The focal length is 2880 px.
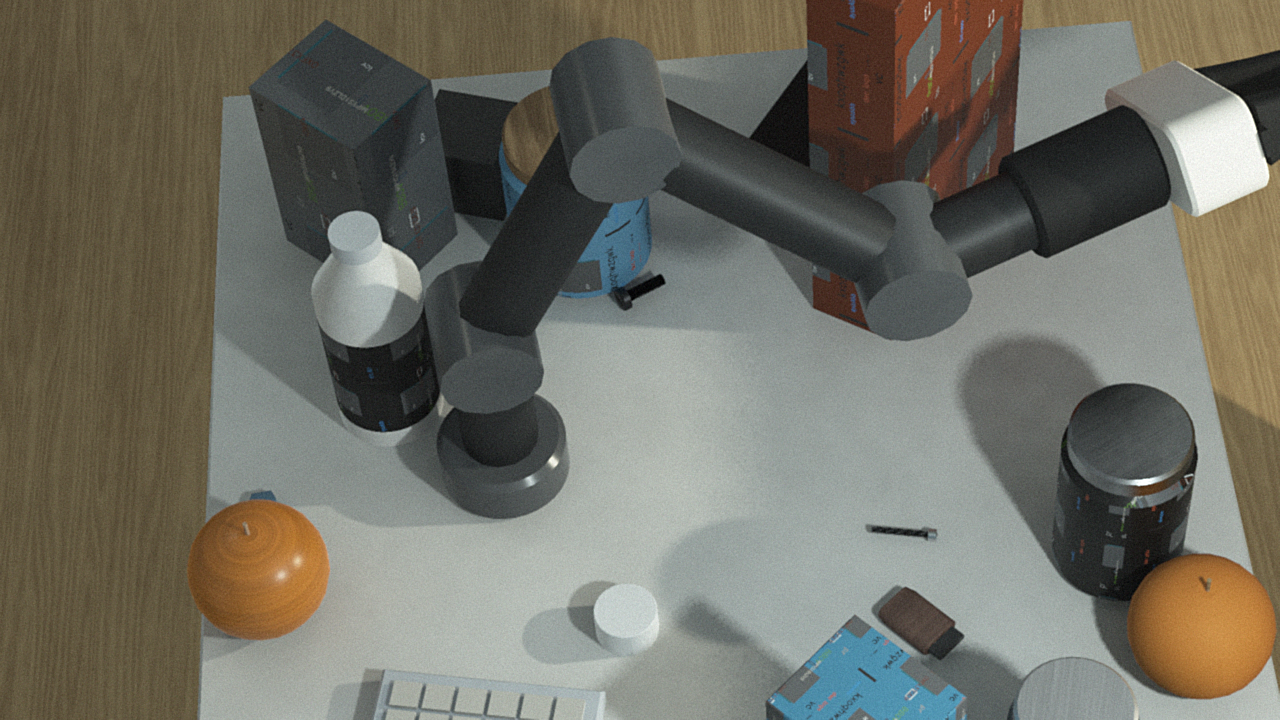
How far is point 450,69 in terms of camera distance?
2.885m

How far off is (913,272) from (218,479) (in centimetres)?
48.1

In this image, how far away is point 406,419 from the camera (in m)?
1.756

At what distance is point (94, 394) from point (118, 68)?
0.411 meters

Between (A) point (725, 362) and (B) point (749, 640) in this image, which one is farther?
(A) point (725, 362)

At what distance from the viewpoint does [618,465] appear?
175.4 cm

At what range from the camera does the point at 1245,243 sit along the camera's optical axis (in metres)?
2.690

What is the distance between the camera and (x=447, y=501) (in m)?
1.746

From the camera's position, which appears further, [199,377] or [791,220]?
[199,377]

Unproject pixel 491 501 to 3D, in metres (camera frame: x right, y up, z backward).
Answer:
(-0.088, -0.084, -1.716)

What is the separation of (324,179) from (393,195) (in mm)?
44

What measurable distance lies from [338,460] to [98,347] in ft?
3.239

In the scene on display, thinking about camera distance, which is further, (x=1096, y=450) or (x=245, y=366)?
(x=245, y=366)

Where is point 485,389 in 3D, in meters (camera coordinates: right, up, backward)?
(-0.088, -0.017, -1.637)

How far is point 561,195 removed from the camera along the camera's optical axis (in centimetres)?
154.2

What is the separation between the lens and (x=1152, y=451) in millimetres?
1589

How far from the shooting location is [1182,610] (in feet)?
5.194

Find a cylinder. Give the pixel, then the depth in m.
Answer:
(626, 619), 1.663 m

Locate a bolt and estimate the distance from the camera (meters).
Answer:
(892, 531), 1.706 meters
